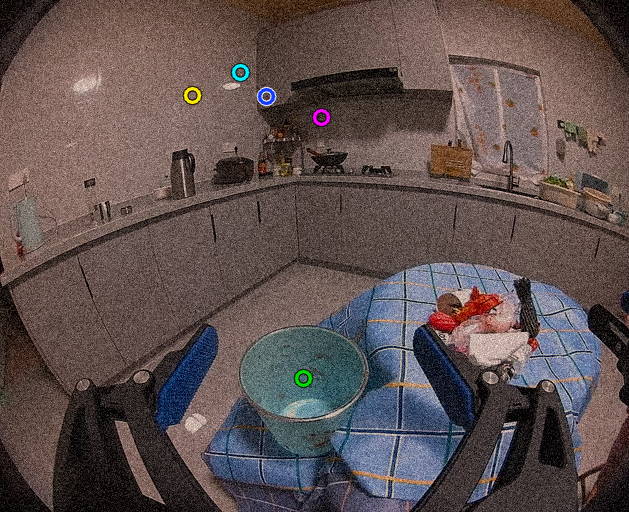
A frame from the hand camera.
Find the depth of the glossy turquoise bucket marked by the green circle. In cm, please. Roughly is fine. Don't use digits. Fifty-one centimetres
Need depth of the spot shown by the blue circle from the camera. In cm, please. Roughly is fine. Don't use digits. One hundred ninety-one centimetres
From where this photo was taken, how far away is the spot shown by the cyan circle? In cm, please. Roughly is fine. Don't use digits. One hundred sixty-eight centimetres
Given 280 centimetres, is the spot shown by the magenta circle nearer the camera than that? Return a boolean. True
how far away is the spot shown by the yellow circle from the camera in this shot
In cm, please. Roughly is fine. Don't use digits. One hundred thirty-eight centimetres
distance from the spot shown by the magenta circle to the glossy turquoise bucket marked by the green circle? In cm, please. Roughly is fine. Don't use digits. Two hundred thirty centimetres
